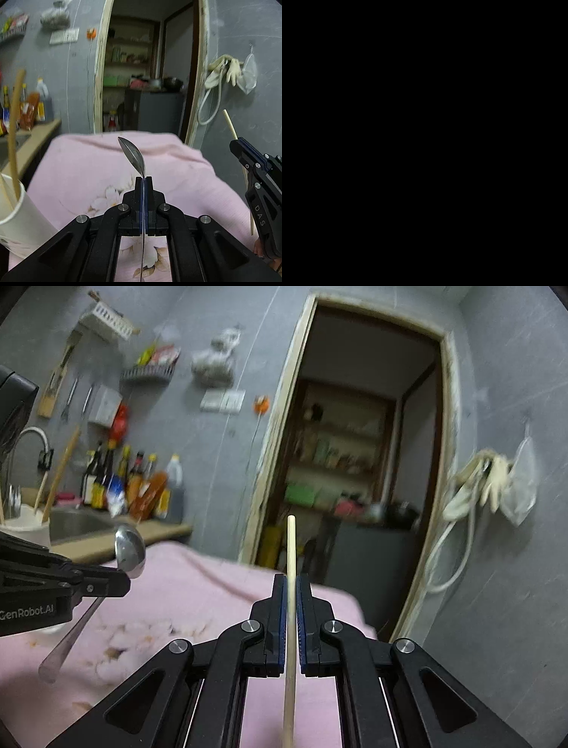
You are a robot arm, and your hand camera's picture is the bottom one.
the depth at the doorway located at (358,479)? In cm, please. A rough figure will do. Its depth is about 208 cm.
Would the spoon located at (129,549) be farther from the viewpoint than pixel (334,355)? no
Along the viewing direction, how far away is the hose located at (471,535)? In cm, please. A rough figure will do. 61 cm from the camera.
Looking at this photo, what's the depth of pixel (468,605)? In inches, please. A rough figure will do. 23 in.
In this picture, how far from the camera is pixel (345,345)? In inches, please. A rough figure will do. Maybe 57 in.
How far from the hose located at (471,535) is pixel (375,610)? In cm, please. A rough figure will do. About 78 cm.
